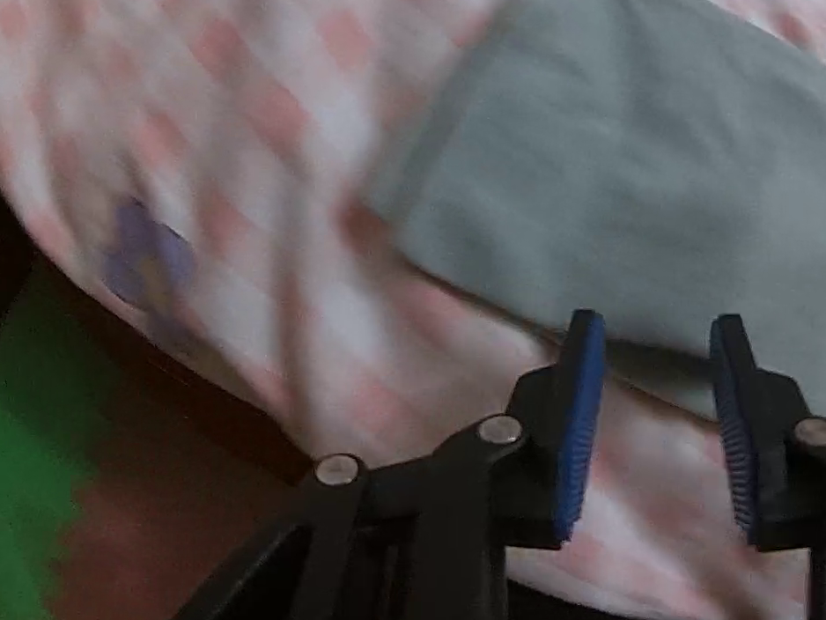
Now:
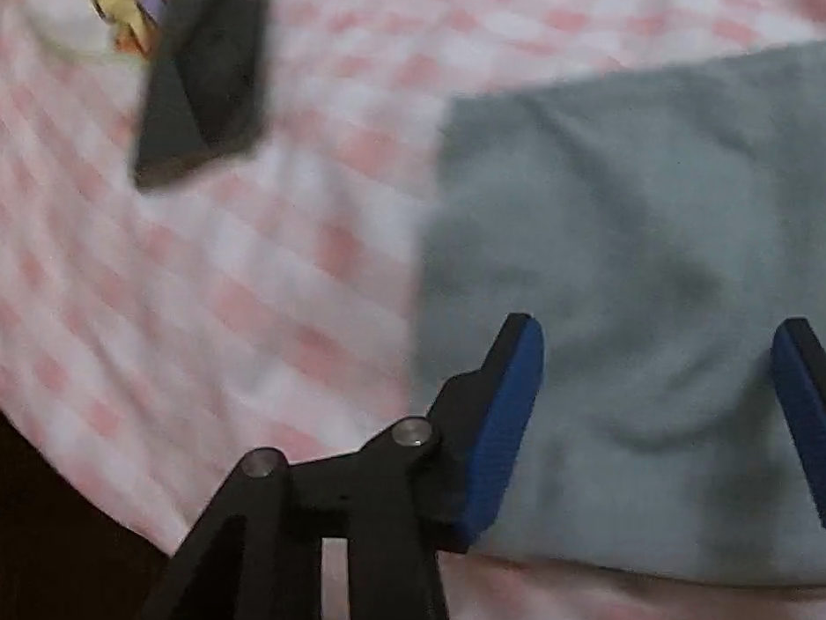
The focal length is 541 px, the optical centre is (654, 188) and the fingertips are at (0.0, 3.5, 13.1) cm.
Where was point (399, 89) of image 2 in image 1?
out of view
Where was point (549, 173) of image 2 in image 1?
[607, 18]
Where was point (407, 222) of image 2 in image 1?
out of view
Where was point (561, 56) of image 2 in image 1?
out of view
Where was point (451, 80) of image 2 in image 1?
out of view
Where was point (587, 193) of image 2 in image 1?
[631, 44]
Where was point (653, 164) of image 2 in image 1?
[683, 52]
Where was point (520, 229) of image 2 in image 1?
[579, 37]
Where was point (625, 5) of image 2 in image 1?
out of view
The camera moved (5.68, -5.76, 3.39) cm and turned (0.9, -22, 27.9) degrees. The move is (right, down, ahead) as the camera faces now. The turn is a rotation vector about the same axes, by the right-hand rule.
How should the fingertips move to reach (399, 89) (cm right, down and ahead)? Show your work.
Same point in image 1: out of view, so can't triangulate
Depth ≈ 17.1 cm
Right of the camera ≈ -8.8 cm
Down from the camera ≈ -3.4 cm
Offset = (right, down, depth) − fingertips = (-8.8, -3.4, 17.1) − (0.0, 3.5, 13.1) = (-8.8, -6.9, 4.0) cm
Would the fingertips close on that exact spot? no
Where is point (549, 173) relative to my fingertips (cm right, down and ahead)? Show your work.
Same point in image 1: (607, 18)
Lens distortion: small
Without the rotation = (607, 18) rotated by (-0.9, 22, -27.9) degrees = (736, 17)
Shift in x = 736 − 549 = 187 px
Pixels from centre = 736 − 654 = 82 px
Depth = (focal length × move right − pixels from centre × move ahead) ÷ shift = (541 × 5.68 − 82 × 3.39) ÷ 187 = (3072.88 − 277.98) ÷ 187 = 2794.9 ÷ 187 = 14.9 cm
Right of the camera = (x − centre x) × depth ÷ focal length = (549 − 654) × 14.9 ÷ 541 = -2.9 cm
Down from the camera = (y − centre y) × depth ÷ focal length = (173 − 188) × 14.9 ÷ 541 = -0.4 cm
Offset = (right, down, depth) − fingertips = (-2.9, -0.4, 14.9) − (0.0, 3.5, 13.1) = (-2.9, -3.9, 1.8) cm
Would the fingertips close on that exact spot? no
